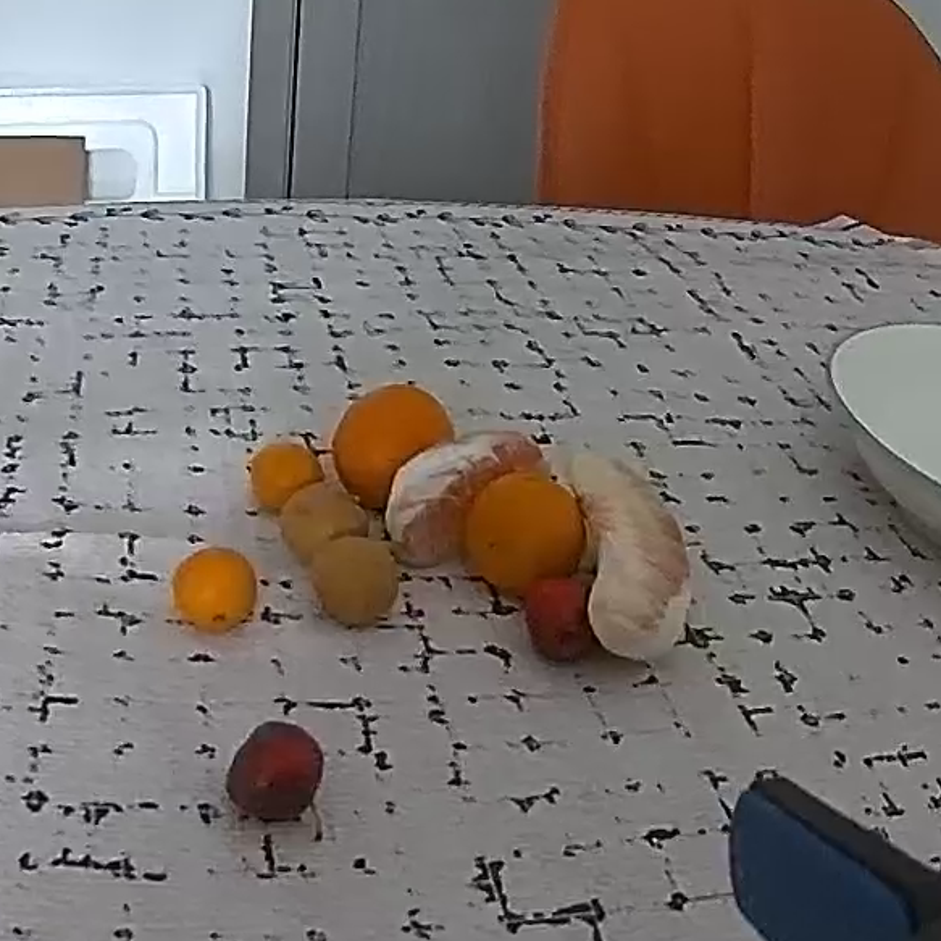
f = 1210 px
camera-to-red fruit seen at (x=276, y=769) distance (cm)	28
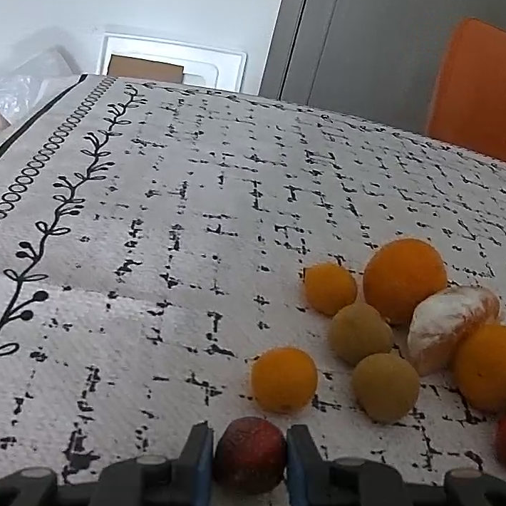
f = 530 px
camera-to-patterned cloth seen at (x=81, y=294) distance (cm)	22
